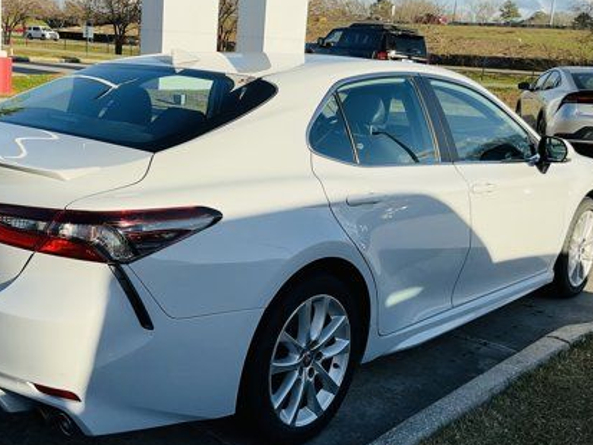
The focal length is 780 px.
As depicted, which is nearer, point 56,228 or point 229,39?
point 56,228

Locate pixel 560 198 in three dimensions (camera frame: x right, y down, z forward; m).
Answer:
(1.65, -0.15, 5.06)

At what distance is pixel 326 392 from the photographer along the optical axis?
11.3 feet

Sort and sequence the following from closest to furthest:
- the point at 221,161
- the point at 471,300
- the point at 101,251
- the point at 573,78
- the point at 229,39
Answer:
the point at 101,251
the point at 221,161
the point at 471,300
the point at 573,78
the point at 229,39

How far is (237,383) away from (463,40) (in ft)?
220

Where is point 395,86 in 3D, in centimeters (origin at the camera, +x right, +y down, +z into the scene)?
(50, -69, 399)

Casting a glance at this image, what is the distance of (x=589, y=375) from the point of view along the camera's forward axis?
4.08m

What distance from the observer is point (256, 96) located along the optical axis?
329 cm

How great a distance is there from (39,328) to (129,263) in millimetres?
360

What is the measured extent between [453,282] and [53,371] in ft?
7.46

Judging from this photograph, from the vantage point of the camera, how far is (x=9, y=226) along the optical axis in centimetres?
258

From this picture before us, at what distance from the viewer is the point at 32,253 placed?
255 centimetres

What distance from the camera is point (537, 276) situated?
5062mm

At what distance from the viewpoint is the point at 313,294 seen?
3177 millimetres

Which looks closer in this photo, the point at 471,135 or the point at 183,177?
the point at 183,177

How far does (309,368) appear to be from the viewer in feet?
10.9

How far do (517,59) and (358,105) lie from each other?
5363 cm

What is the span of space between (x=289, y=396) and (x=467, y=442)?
75 centimetres

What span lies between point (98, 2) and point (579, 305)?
45.4m

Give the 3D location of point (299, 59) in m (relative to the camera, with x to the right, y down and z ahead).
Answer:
(0.01, -0.84, 4.02)

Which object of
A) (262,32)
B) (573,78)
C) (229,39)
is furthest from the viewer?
(229,39)

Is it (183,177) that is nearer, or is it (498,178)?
(183,177)

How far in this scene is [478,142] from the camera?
4457mm
